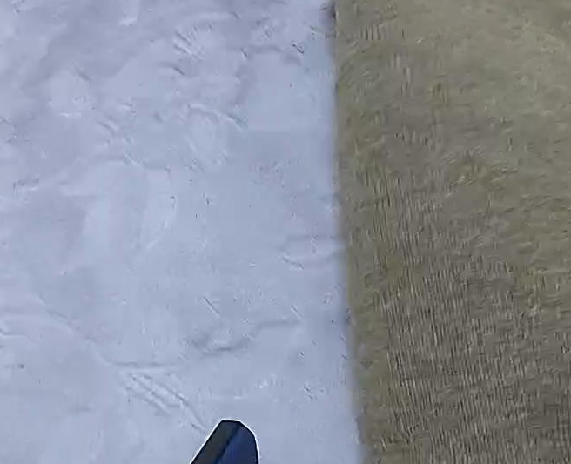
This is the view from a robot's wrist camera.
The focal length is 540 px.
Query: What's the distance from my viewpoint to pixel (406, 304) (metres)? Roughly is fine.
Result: 0.13 m, roughly.
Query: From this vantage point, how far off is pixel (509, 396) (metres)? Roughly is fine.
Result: That's 0.11 m.
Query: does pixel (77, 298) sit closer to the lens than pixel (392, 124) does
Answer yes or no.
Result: No
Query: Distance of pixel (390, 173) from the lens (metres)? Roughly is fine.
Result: It's about 0.14 m away.
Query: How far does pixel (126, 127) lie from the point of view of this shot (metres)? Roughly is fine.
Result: Its depth is about 0.19 m.
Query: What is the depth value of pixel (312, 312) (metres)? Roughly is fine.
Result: About 0.16 m.
